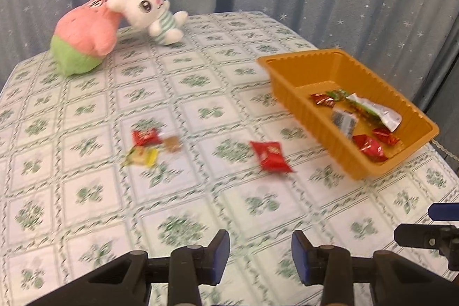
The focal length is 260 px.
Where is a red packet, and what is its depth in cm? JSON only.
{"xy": [269, 152], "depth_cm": 32.9}
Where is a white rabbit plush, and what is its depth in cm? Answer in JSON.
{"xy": [145, 8], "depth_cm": 41.6}
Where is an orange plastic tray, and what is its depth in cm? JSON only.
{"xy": [298, 75], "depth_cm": 46.2}
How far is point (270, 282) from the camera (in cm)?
25.5
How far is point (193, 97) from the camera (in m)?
0.411
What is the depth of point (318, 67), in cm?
47.9
